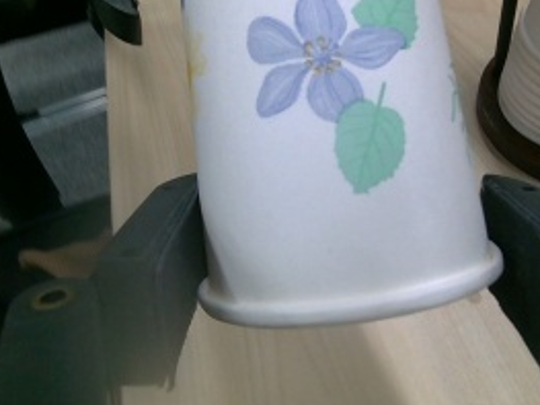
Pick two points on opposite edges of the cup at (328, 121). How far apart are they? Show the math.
Physical size ~ 4.3 cm
Opposite edges: (193, 131), (461, 113)
Size in the image = sqrt((461 - 193)**2 + (131 - 113)**2) = 269 px
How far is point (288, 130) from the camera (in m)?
0.063
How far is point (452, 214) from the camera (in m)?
0.067
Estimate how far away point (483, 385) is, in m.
0.164
